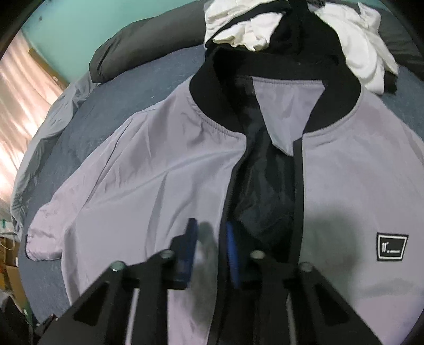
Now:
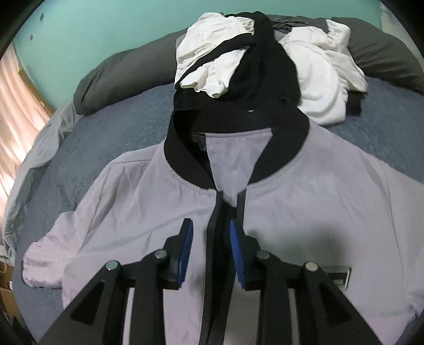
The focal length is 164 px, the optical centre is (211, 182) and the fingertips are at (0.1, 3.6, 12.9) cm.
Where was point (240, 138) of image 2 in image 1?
[291, 86]
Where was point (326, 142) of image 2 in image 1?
[376, 105]
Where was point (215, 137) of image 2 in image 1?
[263, 81]
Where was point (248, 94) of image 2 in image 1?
[292, 50]
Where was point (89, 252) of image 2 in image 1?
[95, 206]
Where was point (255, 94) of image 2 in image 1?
[299, 51]
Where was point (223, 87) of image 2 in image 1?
[265, 42]
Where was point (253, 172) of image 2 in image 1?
[308, 121]
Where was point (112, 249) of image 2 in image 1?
[121, 197]
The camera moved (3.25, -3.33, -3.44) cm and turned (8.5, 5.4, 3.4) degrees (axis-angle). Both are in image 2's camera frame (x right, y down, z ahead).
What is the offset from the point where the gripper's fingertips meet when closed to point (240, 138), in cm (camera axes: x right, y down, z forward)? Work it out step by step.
In image 1: (291, 86)
Lens distortion: too large to triangulate
Estimated depth ≈ 19.9 cm
Right of the camera ≈ 3.6 cm
Down from the camera ≈ -5.5 cm
Offset = (right, down, depth) - fingertips = (3.6, -5.5, 19.9) - (0.1, 3.6, 12.9) = (3.5, -9.1, 7.0) cm
Would the fingertips close on that exact spot? no
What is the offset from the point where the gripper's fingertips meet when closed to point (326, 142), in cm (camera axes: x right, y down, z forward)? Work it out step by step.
In image 1: (376, 105)
Lens distortion: too large to triangulate
Estimated depth ≈ 15.9 cm
Right of the camera ≈ 14.0 cm
Down from the camera ≈ -4.9 cm
Offset = (right, down, depth) - fingertips = (14.0, -4.9, 15.9) - (0.1, 3.6, 12.9) = (13.9, -8.5, 3.0) cm
Would the fingertips close on that exact spot? no
